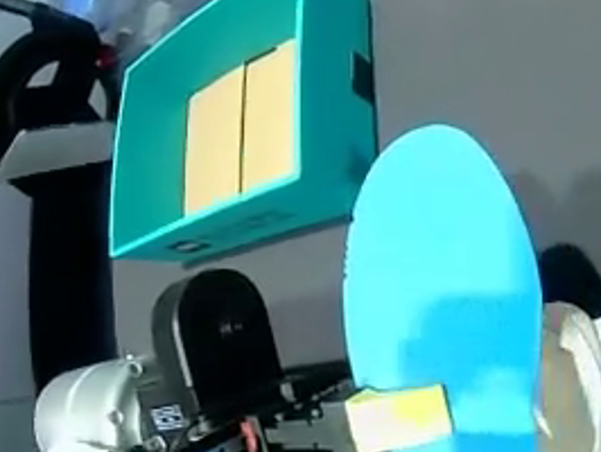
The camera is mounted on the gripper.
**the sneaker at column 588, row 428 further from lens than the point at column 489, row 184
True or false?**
true

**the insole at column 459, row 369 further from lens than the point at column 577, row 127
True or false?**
false

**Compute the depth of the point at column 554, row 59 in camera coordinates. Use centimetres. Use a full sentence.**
The point at column 554, row 59 appears at a camera distance of 43 centimetres.

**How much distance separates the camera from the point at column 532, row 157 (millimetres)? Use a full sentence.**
Seen from the camera, the point at column 532, row 157 lies at a depth of 426 millimetres.

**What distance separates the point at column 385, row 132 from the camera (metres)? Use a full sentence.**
The point at column 385, row 132 appears at a camera distance of 0.54 metres.

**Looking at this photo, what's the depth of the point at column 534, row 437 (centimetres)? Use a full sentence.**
The point at column 534, row 437 is at a depth of 16 centimetres.

